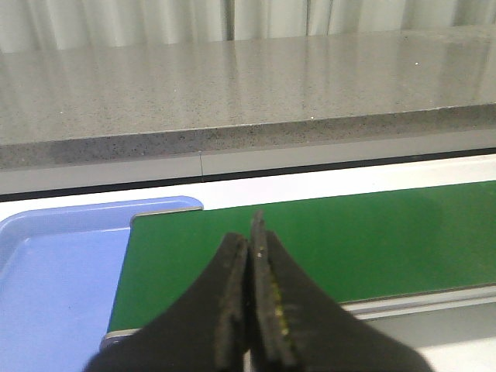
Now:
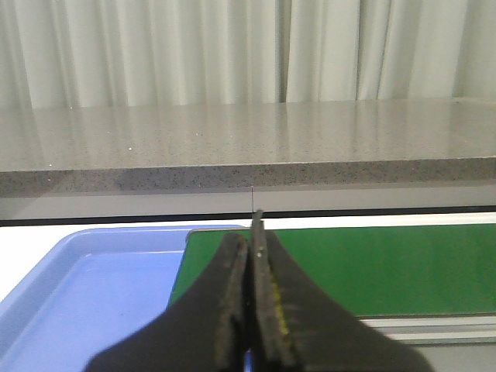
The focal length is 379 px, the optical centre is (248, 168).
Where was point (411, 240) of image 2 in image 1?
[354, 212]
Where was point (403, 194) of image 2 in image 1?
[350, 149]
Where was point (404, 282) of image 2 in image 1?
[346, 262]
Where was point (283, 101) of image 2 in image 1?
[231, 38]
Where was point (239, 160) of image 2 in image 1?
[184, 124]
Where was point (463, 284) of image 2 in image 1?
[400, 260]
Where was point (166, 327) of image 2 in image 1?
on the gripper
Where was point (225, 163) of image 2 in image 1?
[168, 129]
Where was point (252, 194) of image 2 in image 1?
[200, 158]
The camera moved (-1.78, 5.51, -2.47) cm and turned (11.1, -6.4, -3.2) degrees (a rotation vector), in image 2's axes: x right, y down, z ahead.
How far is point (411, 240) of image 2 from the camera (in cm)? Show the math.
Match in image 1: (354, 212)
Lens distortion: small
With the camera's turn undone = (354, 212) rotated by (-11.1, 6.4, 3.2) degrees = (402, 300)
Disparity in y = 300 - 240 = 60 px
Pixels from centre = 300 - 168 = 132 px
Depth = (focal length * move down - pixels from centre * move ahead) / disparity = (379 * 5.51 - 132 * (-2.47)) / 60 = (2088.29 - (-326.04)) / 60 = 2414.33 / 60 = 40.2 cm
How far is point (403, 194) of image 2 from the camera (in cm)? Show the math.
Match in image 1: (350, 149)
Lens distortion: small
With the camera's turn undone = (350, 149) rotated by (-11.1, 6.4, 3.2) degrees = (397, 231)
Disparity in y = 231 - 194 = 37 px
Pixels from centre = 231 - 168 = 63 px
Depth = (focal length * move down - pixels from centre * move ahead) / disparity = (379 * 5.51 - 63 * (-2.47)) / 37 = (2088.29 - (-155.61)) / 37 = 2243.9 / 37 = 60.6 cm
